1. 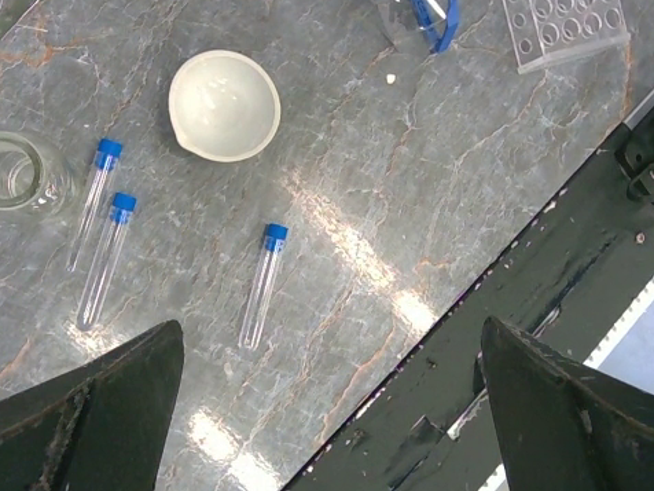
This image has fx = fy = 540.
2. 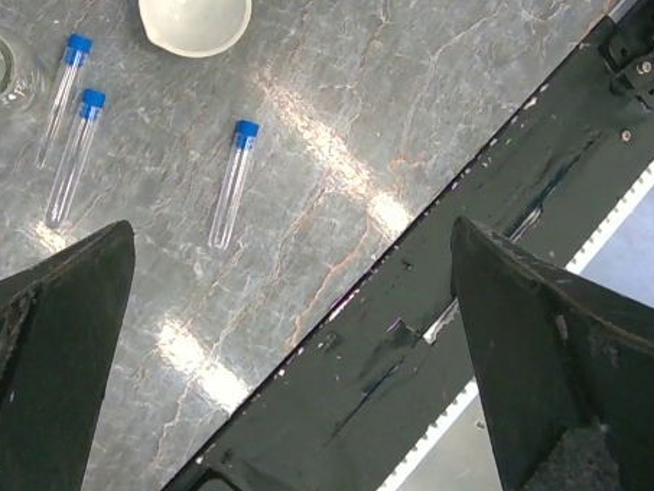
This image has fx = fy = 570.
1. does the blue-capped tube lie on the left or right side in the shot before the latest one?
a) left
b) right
a) left
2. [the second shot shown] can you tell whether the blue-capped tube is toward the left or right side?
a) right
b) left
b) left
